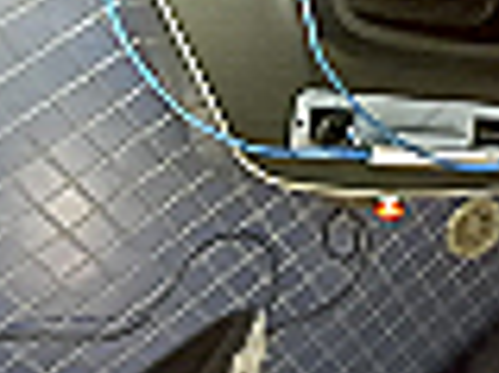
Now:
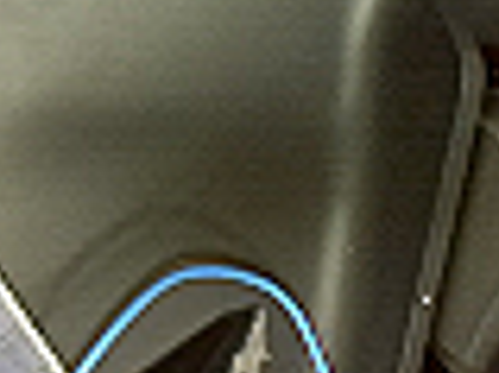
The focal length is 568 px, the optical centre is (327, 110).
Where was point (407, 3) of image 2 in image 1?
out of view
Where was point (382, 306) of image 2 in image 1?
out of view
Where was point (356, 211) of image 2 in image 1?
out of view
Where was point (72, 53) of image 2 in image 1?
out of view
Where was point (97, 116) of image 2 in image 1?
out of view
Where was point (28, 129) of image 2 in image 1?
out of view
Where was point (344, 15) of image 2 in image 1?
out of view
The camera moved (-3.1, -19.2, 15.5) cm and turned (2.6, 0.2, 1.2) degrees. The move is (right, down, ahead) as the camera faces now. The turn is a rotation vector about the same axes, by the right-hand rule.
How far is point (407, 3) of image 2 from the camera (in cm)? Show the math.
Same point in image 1: out of view, so can't triangulate
Estimated depth ≈ 24.4 cm
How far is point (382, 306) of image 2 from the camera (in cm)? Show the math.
Same point in image 1: out of view, so can't triangulate
Estimated depth ≈ 25.0 cm
